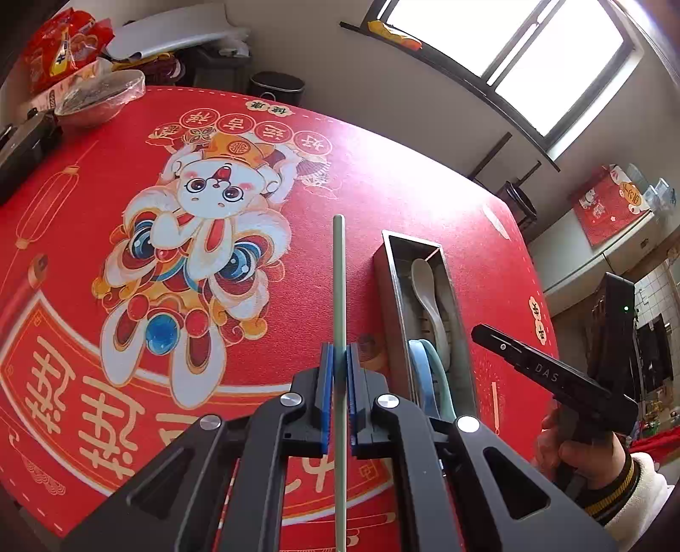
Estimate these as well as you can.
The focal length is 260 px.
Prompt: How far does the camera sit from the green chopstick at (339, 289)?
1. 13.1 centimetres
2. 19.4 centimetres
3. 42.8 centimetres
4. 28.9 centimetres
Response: 1.

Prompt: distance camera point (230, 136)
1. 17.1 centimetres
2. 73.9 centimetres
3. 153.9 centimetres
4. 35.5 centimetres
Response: 4.

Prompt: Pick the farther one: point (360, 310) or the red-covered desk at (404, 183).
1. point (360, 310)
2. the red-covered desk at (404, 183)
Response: 2.

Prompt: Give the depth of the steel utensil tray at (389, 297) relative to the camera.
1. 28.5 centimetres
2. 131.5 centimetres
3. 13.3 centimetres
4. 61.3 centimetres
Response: 1.

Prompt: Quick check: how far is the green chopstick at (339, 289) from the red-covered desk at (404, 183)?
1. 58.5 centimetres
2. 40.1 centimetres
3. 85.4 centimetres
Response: 2.

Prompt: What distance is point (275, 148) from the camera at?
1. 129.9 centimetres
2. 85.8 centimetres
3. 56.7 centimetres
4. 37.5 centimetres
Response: 4.

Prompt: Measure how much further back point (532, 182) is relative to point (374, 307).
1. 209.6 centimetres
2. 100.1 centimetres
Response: 2.

